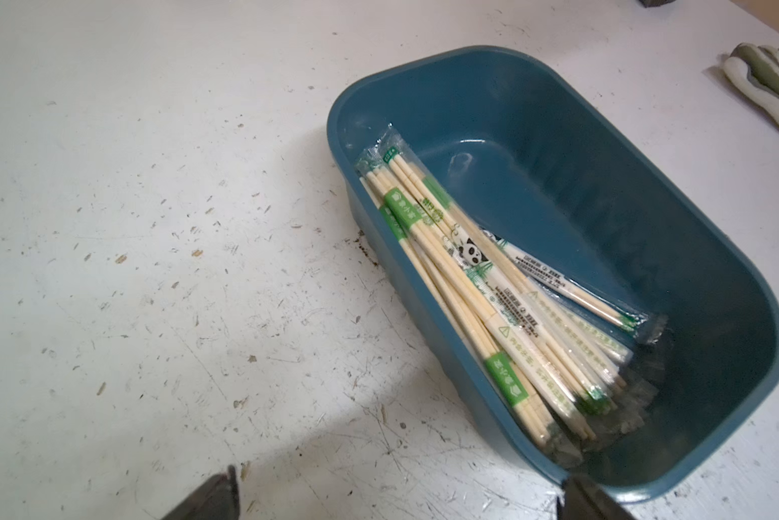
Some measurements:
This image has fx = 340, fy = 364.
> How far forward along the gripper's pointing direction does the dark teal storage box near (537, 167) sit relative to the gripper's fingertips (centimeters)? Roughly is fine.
22
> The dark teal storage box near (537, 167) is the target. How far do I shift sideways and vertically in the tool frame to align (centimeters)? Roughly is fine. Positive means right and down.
11, -5
